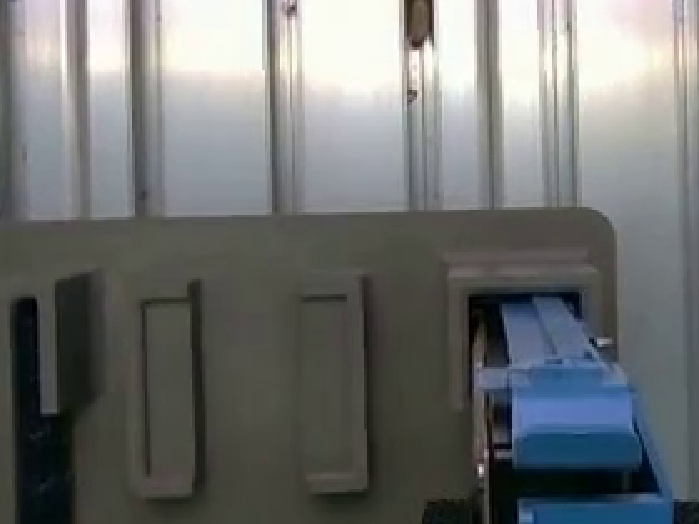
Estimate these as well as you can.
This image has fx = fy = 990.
* **the surface at [208, 148] camera distance:** 296 mm
* **true distance the surface at [582, 205] to the surface at [667, 3]:** 65 mm
* **Distance (the surface at [672, 350], the surface at [208, 148]):** 148 mm
* **lens-to-surface at [572, 73] distance:** 281 mm
* **range to the surface at [582, 205]:** 283 mm
